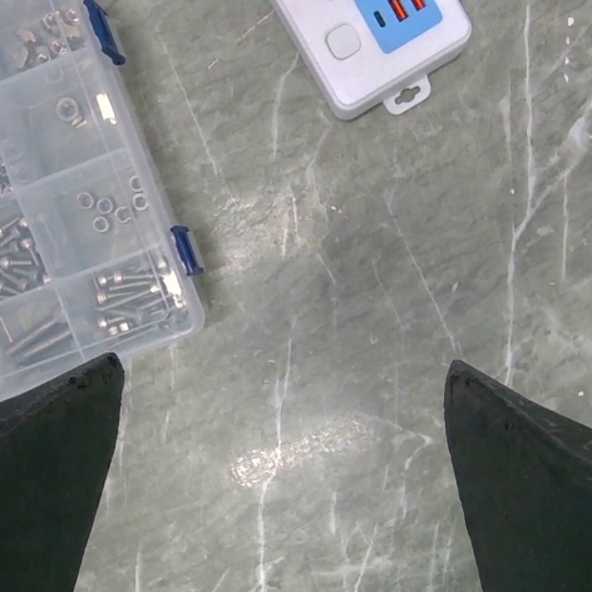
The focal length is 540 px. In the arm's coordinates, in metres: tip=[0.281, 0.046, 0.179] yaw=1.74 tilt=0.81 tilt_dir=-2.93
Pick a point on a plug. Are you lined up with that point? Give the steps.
Plug: pixel (400, 24)
Going straight down, the gripper lands at: (308, 310)
Error right in the picture ≈ 0.047 m
Error up in the picture ≈ 0.148 m
Picture right, in the arm's axes = (cos(yaw), sin(yaw)) = (cos(1.74), sin(1.74)) = (-0.168, 0.986)
Picture up, in the arm's axes = (-sin(yaw), cos(yaw)) = (-0.986, -0.168)
Move = error right · picture right + error up · picture up = 0.047 · (-0.168, 0.986) + 0.148 · (-0.986, -0.168) = (-0.154, 0.021) m
New position = tip + move = (0.281, 0.046) + (-0.154, 0.021) = (0.127, 0.067) m
Distance to move = √((-0.154)² + 0.021²) = 0.155 m
Lined up (within 0.02 m)? 0.155 ≥ 0.02, so no
